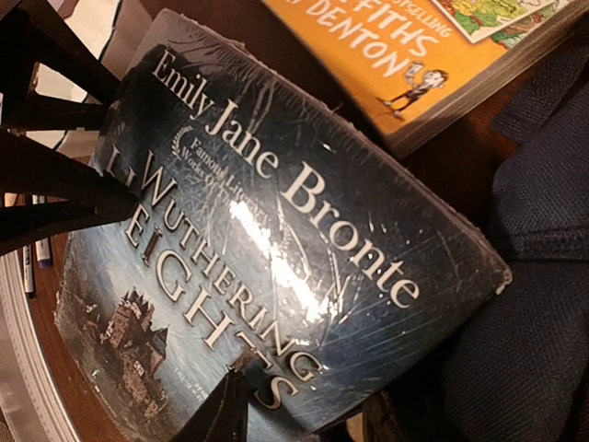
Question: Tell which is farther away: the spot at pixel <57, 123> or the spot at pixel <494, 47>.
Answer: the spot at pixel <57, 123>

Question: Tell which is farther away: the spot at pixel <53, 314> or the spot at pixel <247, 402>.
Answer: the spot at pixel <53, 314>

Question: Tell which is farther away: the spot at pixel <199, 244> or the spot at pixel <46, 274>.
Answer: the spot at pixel <46, 274>

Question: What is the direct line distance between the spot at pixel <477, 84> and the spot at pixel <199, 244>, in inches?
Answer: roughly 3.9in

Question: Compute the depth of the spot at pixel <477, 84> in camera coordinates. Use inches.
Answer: roughly 3.1in

